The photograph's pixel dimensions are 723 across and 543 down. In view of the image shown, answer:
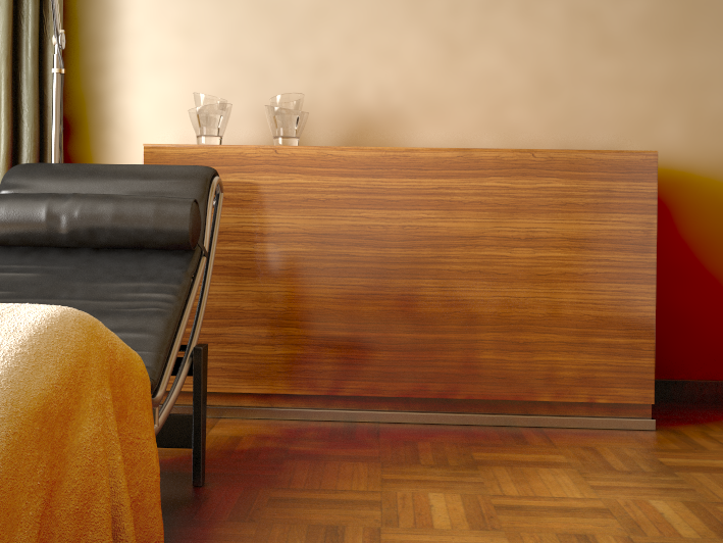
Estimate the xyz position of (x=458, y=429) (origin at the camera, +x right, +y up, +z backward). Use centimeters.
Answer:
(31, -50, -291)

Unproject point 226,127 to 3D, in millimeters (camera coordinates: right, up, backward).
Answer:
(-509, 545, -3363)

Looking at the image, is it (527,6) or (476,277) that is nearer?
(476,277)

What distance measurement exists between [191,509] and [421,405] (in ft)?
3.67

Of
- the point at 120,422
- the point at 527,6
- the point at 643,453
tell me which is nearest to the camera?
the point at 120,422

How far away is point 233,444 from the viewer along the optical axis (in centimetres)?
263

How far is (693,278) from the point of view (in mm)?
3361

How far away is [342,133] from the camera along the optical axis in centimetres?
336

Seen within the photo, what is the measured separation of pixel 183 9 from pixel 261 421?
1.57 meters

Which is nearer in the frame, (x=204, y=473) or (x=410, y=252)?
(x=204, y=473)

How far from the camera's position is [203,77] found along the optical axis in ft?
11.0

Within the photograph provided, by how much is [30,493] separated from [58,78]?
1.85m

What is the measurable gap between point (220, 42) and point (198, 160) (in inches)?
25.7

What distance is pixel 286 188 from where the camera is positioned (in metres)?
2.93

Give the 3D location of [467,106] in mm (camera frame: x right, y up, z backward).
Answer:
(395, 615, -3343)

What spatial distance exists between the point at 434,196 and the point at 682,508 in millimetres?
1219

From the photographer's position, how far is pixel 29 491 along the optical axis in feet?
3.59

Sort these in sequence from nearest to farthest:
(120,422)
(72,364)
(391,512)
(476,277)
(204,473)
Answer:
1. (72,364)
2. (120,422)
3. (391,512)
4. (204,473)
5. (476,277)

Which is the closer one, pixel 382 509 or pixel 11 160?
pixel 382 509

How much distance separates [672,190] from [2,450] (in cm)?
284

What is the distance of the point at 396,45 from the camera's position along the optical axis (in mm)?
3337

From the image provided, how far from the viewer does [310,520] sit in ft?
6.52

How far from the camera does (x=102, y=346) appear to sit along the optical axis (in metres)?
1.38
